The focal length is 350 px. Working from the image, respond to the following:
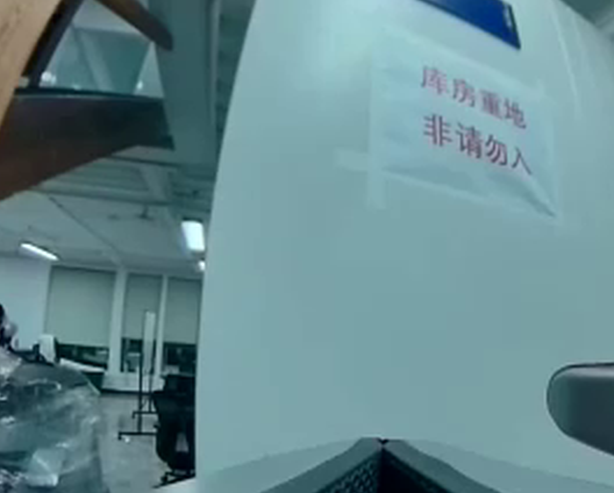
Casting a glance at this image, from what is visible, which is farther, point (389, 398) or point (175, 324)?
point (175, 324)

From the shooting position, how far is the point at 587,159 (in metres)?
0.469

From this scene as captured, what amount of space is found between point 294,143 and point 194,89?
151.3cm

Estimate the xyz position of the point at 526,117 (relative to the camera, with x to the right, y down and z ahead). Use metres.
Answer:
(0.317, -0.200, 0.443)

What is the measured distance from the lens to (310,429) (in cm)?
28.3

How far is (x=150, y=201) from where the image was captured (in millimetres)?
2938

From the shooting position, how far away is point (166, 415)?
2602 millimetres

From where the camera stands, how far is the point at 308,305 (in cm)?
30.7

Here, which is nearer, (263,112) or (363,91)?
(263,112)

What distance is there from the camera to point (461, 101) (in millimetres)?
410

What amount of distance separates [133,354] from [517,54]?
3794 millimetres

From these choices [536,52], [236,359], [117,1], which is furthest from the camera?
[117,1]

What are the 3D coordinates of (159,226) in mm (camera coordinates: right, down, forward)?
(-1314, -183, 3115)

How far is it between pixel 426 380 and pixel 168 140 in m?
2.163

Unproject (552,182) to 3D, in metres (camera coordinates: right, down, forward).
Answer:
(0.350, -0.100, 0.429)

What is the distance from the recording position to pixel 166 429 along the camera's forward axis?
257.8cm

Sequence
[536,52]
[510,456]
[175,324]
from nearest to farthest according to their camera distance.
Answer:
[510,456], [536,52], [175,324]

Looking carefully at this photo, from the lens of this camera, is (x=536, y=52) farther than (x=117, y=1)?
No

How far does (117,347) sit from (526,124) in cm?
382.1

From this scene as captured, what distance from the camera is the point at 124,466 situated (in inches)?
111.58

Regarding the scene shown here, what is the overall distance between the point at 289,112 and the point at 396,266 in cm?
18.5

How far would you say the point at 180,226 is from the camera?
10.279 ft

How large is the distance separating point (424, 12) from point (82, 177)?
3.101 metres
